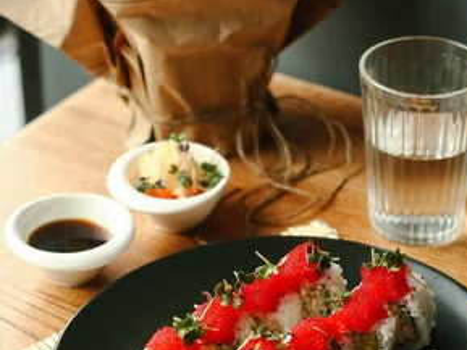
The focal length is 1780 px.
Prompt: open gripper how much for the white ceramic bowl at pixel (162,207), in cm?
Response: 7.6 centimetres

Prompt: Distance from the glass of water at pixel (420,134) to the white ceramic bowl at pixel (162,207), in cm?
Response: 18.0 centimetres

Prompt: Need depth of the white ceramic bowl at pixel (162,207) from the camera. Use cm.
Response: 119.1 centimetres

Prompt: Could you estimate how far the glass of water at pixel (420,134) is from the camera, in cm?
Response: 119.3 centimetres

